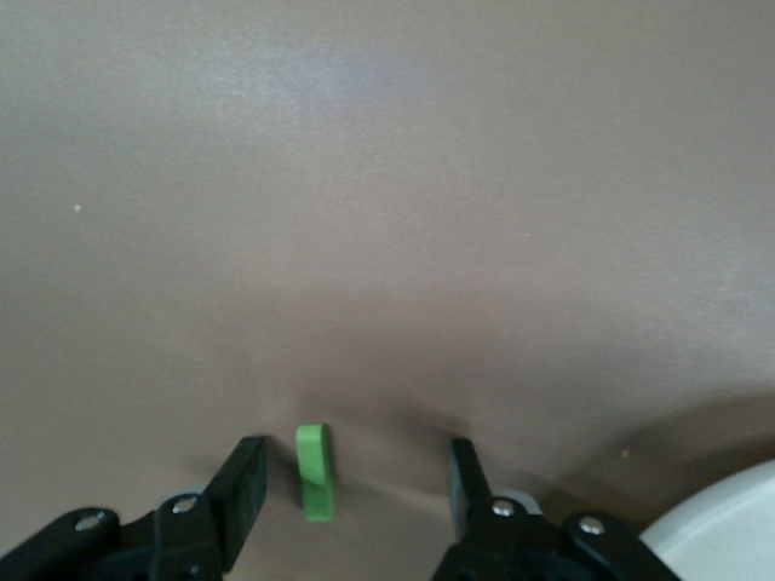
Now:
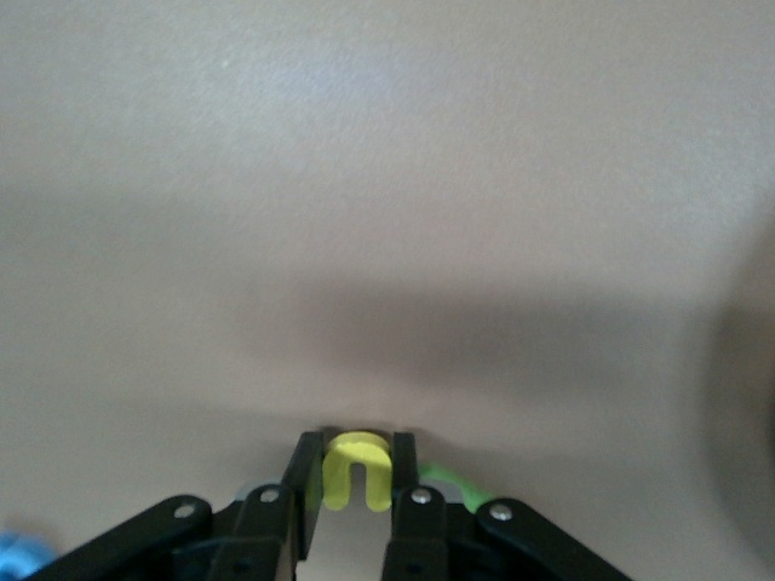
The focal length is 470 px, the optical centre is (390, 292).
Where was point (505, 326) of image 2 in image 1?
[296, 510]
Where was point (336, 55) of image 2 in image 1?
[184, 222]
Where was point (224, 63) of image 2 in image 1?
[79, 203]
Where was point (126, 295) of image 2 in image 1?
out of view
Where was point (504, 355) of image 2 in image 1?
[290, 536]
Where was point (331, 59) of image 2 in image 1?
[178, 226]
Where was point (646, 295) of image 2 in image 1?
[434, 515]
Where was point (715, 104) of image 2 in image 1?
[529, 356]
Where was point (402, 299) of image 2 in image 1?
[203, 461]
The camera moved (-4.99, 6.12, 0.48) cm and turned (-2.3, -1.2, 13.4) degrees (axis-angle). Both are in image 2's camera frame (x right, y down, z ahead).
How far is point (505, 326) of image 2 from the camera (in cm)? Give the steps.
In image 1: (296, 510)
Lens distortion: small
With the camera's turn undone = (296, 510) rotated by (2.3, 1.2, -13.4) degrees = (357, 501)
Disparity in y = 501 - 326 = 175 px
Pixels from centre = 501 - 292 = 209 px
Depth = (focal length · move down - pixels from centre · move ahead) / disparity = (470 · 6.12 - 209 · 0.48) / 175 = (2876.4 - 100.32) / 175 = 2776.08 / 175 = 15.9 cm
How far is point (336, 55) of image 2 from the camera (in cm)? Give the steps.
In image 1: (184, 222)
Lens distortion: small
With the camera's turn undone = (184, 222) rotated by (2.3, 1.2, -13.4) degrees = (182, 252)
Disparity in y = 252 - 55 = 197 px
Pixels from centre = 252 - 292 = -40 px
Depth = (focal length · move down - pixels from centre · move ahead) / disparity = (470 · 6.12 - (-40) · 0.48) / 197 = (2876.4 - (-19.2)) / 197 = 2895.6 / 197 = 14.7 cm
